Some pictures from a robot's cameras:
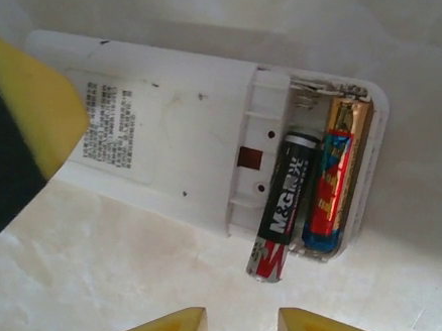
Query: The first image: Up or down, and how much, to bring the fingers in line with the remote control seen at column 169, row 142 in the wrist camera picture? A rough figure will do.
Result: Nudge it 3 centimetres up.
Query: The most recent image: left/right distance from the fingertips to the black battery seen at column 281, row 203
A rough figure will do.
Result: I'd say 1 centimetre to the right.
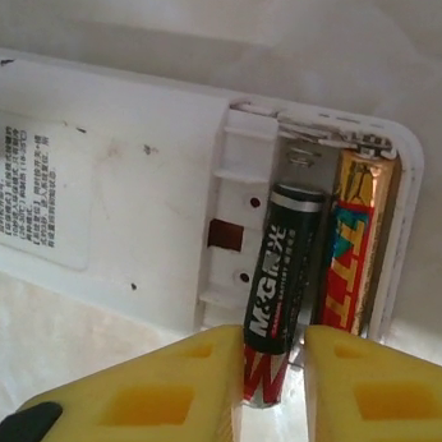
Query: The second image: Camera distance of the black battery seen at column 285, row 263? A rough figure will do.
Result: Estimated at 9 centimetres.
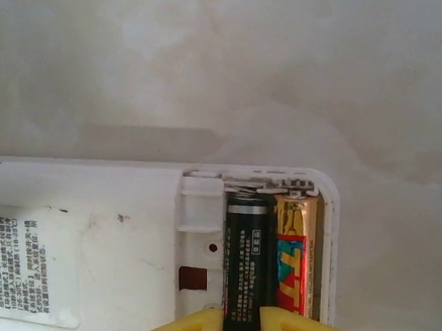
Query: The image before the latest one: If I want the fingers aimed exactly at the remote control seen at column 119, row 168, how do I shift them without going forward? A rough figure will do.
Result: Move 3 centimetres to the left and 3 centimetres up.
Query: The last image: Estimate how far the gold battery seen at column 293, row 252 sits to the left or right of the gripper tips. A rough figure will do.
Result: Maybe 1 centimetre to the right.
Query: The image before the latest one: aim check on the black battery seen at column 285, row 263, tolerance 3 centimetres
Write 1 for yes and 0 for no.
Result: 1
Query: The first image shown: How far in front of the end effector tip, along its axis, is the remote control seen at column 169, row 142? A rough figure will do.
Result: It's 4 centimetres.
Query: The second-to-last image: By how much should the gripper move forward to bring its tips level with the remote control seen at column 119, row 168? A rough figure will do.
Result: 2 centimetres ahead.
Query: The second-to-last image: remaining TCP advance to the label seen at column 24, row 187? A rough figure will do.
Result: 3 centimetres or so.
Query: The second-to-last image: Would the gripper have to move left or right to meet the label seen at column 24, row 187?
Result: The answer is left.
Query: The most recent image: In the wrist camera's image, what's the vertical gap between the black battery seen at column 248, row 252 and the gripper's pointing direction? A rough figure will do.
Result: Nudge it 2 centimetres up.
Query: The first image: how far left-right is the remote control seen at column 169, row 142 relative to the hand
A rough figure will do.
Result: Looks like 2 centimetres to the left.
